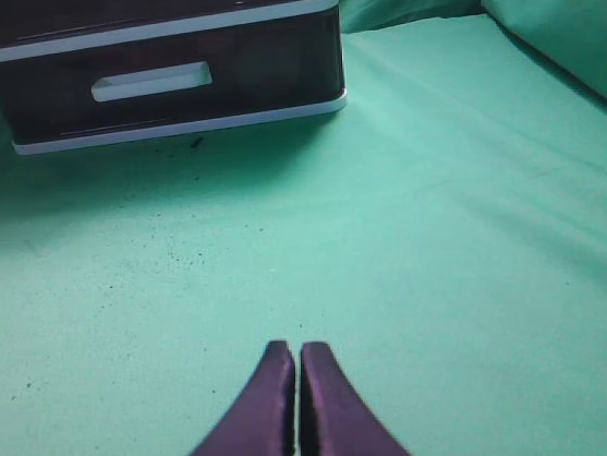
Q: Could you estimate how far the point at (519, 251) is from the camera? I need it in metres.
A: 0.319 metres.
Q: Is the point at (195, 374) further away from the camera than the point at (121, 119)?
A: No.
Q: Give the depth of the point at (29, 0) relative to the camera. I need it in metres.
A: 0.436 metres.
Q: Check whether the point at (190, 172) lies at a greater depth than the point at (308, 219).
A: Yes.
Q: Judge whether the point at (524, 148) lies more than 0.3 metres away from the camera.
A: Yes.
Q: What is the true 3D distance from the point at (524, 148) to the point at (190, 172)? I need it in metres.
A: 0.264 metres.
Q: What's the distance between the point at (29, 0) and the point at (308, 219)? I need it in metres.
A: 0.297 metres.
